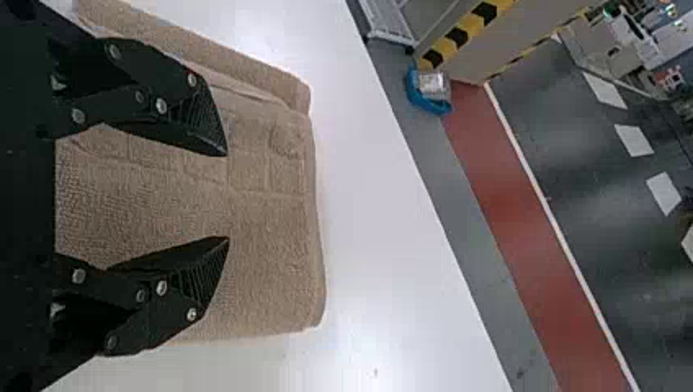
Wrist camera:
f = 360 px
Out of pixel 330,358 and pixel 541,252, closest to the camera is pixel 330,358.
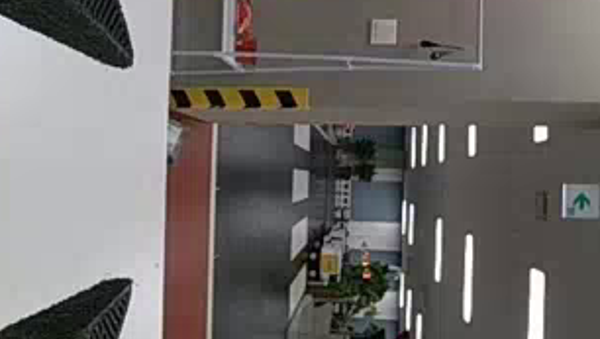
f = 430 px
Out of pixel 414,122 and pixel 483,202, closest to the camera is pixel 414,122.
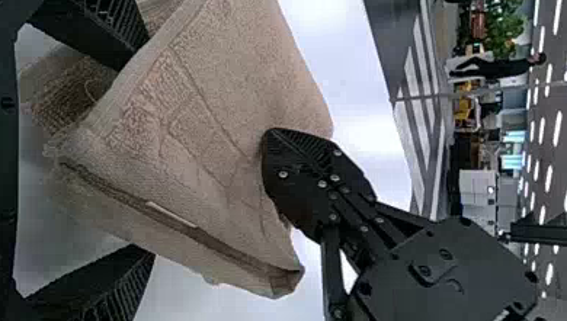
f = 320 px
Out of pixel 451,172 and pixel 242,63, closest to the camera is pixel 242,63.
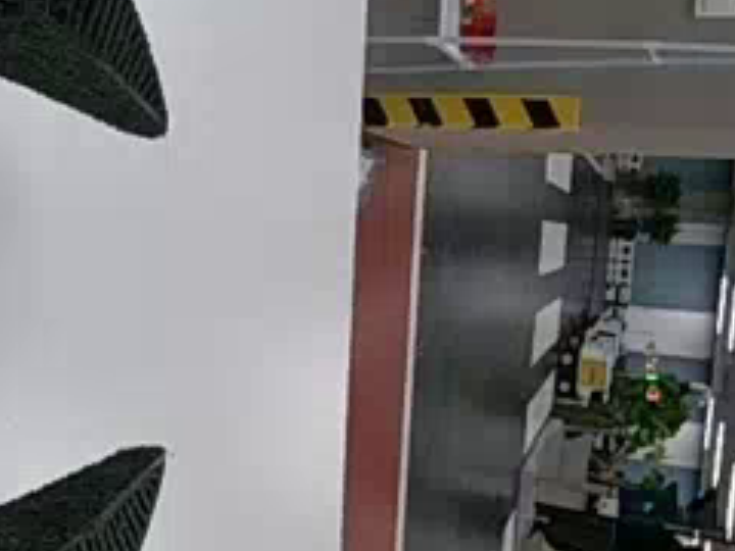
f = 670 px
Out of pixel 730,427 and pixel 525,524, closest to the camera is pixel 525,524.
